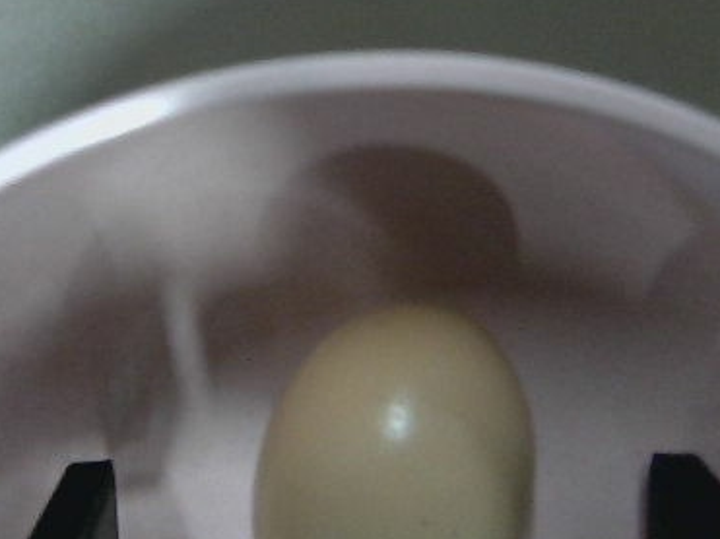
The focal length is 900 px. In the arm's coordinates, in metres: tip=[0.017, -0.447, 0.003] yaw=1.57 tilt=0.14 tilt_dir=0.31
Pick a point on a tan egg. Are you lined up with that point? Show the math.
Tan egg: at (392, 489)
Where the gripper would land: (375, 483)
Error right in the image ≈ -0.002 m
Error up in the image ≈ 0.023 m
Image right, in the arm's axes = (cos(yaw), sin(yaw)) = (cos(1.57), sin(1.57)) = (0.001, 1.000)
Image up, in the arm's axes = (-sin(yaw), cos(yaw)) = (-1.000, 0.001)
Move = error right × image right + error up × image up = -0.002 × (0.001, 1.000) + 0.023 × (-1.000, 0.001) = (-0.023, -0.002) m
New position = tip + move = (0.017, -0.447) + (-0.023, -0.002) = (-0.006, -0.449) m
Distance to move = √((-0.023)² + (-0.002)²) = 0.023 m
Lined up (within 0.02 m)? 0.023 ≥ 0.02, so no
